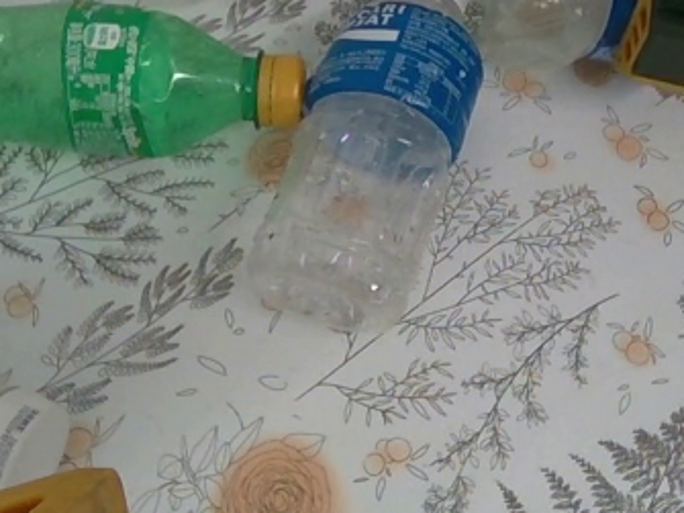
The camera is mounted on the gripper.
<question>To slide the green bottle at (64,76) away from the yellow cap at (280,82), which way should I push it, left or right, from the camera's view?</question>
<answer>left</answer>
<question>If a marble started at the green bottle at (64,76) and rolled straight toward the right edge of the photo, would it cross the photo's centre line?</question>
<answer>yes</answer>
